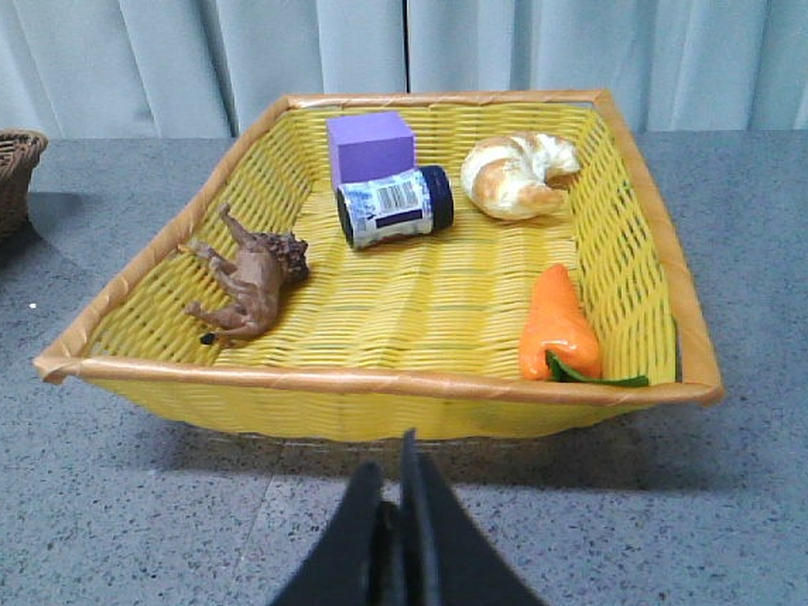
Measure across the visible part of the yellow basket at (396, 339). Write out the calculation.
Real span ~ 30.0 cm
Edge pixels: (121, 271), (684, 261)
Span in pixels = sqrt((684 - 121)**2 + (271 - 261)**2) = 563 px
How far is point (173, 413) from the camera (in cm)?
34.2
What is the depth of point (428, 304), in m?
0.447
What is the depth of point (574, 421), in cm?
31.1
